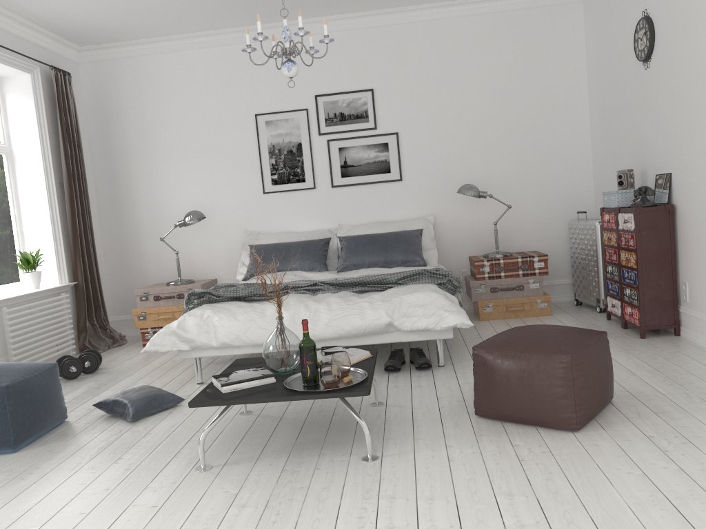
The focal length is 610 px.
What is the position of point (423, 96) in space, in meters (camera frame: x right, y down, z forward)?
(0.70, -1.67, 6.09)

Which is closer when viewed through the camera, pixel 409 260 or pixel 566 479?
pixel 566 479

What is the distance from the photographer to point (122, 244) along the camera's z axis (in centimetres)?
648

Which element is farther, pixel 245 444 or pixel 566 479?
pixel 245 444

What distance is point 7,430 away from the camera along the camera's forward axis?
3178 millimetres

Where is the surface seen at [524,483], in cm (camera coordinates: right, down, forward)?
(65, 83, 233)

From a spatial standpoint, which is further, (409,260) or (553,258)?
(553,258)

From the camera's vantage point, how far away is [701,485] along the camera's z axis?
2178 millimetres

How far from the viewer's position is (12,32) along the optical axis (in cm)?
526

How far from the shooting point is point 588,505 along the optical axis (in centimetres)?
212

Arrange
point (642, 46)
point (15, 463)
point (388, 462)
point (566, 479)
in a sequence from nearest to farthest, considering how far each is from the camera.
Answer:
point (566, 479) < point (388, 462) < point (15, 463) < point (642, 46)

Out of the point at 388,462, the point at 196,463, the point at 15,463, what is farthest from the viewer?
the point at 15,463

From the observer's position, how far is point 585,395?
109 inches

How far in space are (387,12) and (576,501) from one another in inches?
200

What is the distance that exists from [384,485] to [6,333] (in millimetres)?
3668

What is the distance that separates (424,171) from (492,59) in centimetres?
127

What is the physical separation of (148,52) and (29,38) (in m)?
1.13

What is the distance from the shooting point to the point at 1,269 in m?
5.40

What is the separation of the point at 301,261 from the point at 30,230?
2.54m

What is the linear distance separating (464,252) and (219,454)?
3868 millimetres

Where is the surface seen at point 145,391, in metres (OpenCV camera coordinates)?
(-1.26, 0.77, 3.71)

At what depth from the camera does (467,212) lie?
20.2 ft

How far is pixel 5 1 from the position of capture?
490cm
